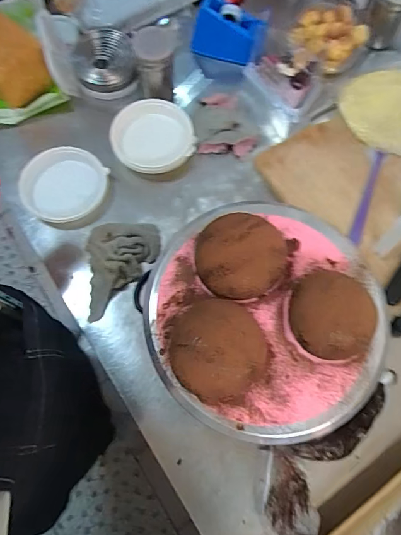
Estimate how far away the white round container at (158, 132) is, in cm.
68.8
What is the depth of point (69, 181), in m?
0.65
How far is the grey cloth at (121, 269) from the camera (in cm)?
61.6
